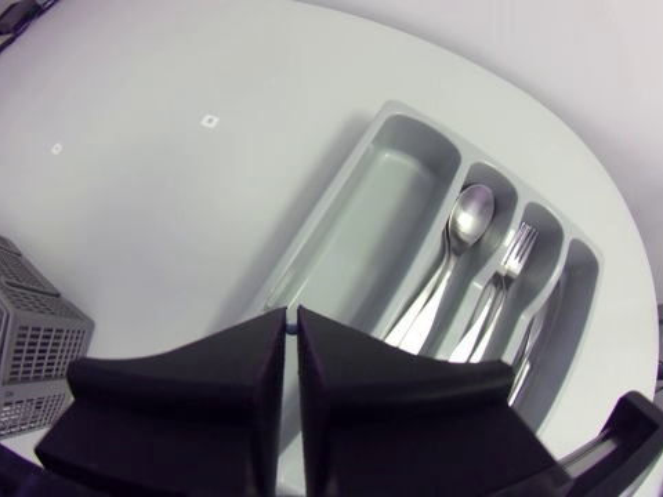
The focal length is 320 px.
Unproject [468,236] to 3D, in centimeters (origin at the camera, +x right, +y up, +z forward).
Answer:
(12.9, 1.0, 27.5)

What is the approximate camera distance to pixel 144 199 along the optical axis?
0.910 ft

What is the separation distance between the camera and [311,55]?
338 millimetres

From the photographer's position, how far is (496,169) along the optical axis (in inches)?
9.80

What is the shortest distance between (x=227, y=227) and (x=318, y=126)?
0.461 ft

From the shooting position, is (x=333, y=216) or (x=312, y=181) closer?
(x=333, y=216)

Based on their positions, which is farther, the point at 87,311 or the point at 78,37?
the point at 78,37

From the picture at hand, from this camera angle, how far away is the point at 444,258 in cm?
27.9

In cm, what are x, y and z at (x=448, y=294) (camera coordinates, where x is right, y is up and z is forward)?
(10.7, -4.2, 27.1)

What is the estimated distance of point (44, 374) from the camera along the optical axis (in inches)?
6.50

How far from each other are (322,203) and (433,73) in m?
0.26

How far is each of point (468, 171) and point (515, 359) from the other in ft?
0.61

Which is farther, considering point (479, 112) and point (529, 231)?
point (479, 112)

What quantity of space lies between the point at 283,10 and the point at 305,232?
36.7cm

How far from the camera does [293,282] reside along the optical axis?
0.26 metres

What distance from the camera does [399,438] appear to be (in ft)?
0.13

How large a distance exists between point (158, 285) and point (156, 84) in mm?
258

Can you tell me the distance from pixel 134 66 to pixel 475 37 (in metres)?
0.49

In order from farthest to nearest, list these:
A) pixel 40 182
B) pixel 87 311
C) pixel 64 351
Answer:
pixel 40 182 → pixel 87 311 → pixel 64 351

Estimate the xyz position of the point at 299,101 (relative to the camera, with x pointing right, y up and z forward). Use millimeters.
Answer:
(-33, 161, 317)

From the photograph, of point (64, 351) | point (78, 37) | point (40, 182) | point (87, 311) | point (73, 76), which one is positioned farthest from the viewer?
point (78, 37)

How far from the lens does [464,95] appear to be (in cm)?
34.0

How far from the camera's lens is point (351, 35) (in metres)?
0.35
